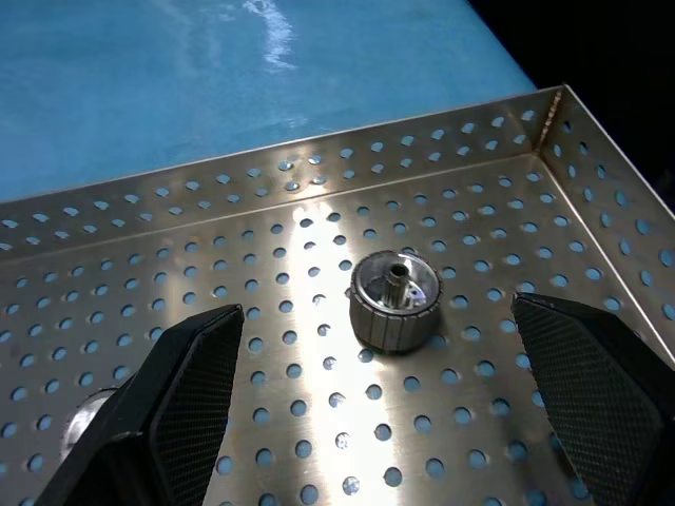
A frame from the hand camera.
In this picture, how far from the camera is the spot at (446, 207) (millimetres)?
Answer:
206 mm
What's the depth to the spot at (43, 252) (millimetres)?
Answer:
210 mm
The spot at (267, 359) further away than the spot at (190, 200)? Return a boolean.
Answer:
False
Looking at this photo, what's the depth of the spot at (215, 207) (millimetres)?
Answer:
210 mm
